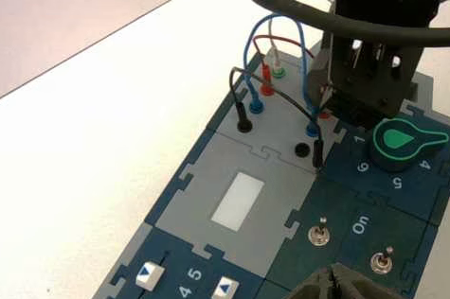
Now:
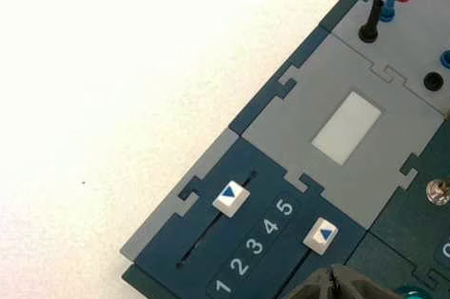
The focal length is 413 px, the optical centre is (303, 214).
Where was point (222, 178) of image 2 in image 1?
[142, 262]
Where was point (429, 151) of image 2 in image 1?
[307, 204]
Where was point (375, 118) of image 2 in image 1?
[260, 188]
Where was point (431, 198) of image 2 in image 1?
[313, 241]
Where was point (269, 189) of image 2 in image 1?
[181, 262]
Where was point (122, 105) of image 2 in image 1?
[75, 220]
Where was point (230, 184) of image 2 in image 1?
[145, 265]
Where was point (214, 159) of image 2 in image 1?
[135, 248]
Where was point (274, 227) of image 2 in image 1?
[188, 291]
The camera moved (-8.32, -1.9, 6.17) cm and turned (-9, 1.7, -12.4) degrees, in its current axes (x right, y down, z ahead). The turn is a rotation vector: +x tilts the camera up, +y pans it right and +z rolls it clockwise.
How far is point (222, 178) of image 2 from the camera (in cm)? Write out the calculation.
Match in image 1: (142, 262)
Lens distortion: small
Without the rotation = (142, 262) rotated by (9, -1.7, 12.4) degrees = (128, 160)
Disparity in x = 128 - 222 = -94 px
Pixels from centre = 128 - 303 = -175 px
Depth = (focal length * move right - pixels from centre * move ahead) / disparity = (413 * (-8.32) - (-175) * 6.17) / (-94) = (-3436.16 - (-1079.75)) / (-94) = -2356.41 / (-94) = 25.1 cm
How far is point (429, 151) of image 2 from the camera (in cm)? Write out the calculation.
Match in image 1: (307, 204)
Lens distortion: small
Without the rotation = (307, 204) rotated by (9, -1.7, 12.4) degrees = (304, 139)
Disparity in x = 304 - 429 = -125 px
Pixels from centre = 304 - 303 = 1 px
Depth = (focal length * move right - pixels from centre * move ahead) / disparity = (413 * (-8.32) - 1 * 6.17) / (-125) = (-3436.16 - 6.17) / (-125) = -3442.33 / (-125) = 27.5 cm
